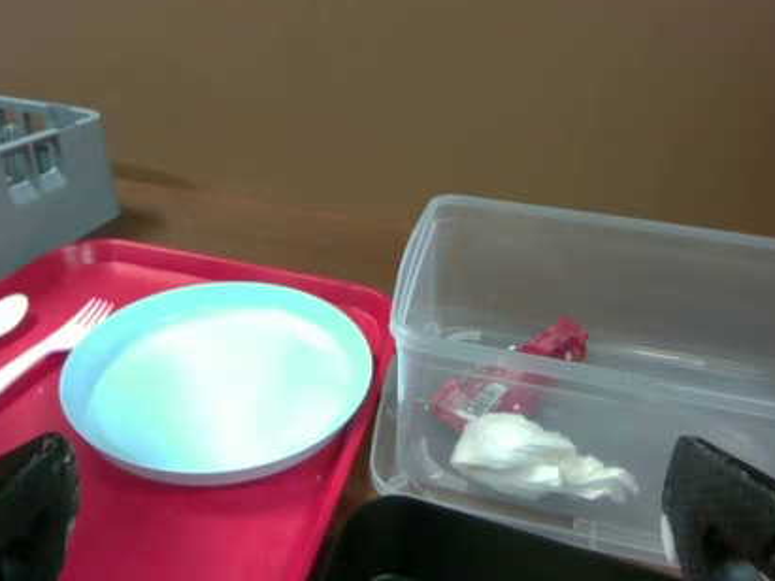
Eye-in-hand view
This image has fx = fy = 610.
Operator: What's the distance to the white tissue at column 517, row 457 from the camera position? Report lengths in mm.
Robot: The camera is 295 mm from the white tissue at column 517, row 457.
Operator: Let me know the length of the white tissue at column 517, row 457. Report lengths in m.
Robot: 0.071 m end to end.
